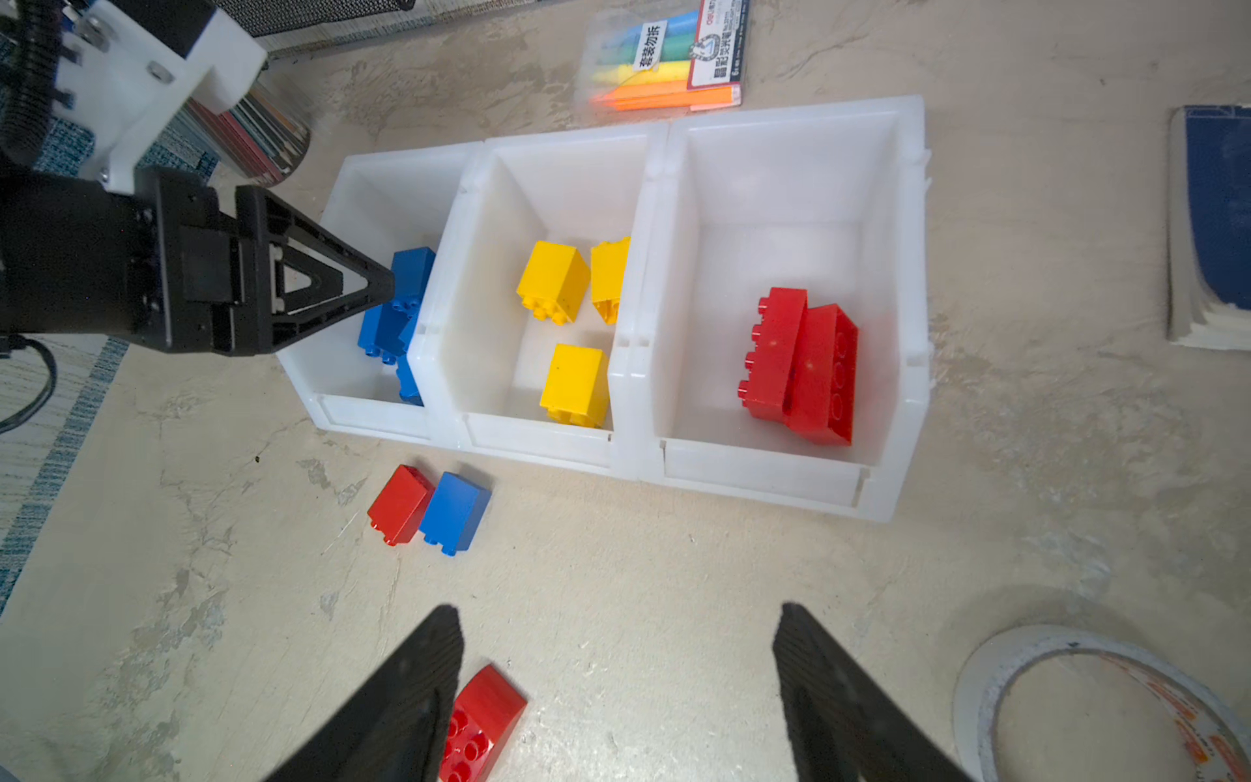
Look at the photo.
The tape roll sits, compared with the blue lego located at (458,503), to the right in the photo.
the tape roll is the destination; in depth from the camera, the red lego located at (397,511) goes closer
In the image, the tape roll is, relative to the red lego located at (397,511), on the right.
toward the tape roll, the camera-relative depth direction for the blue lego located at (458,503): closer
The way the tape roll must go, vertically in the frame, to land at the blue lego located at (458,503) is up.
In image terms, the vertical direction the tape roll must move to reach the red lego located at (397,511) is up.
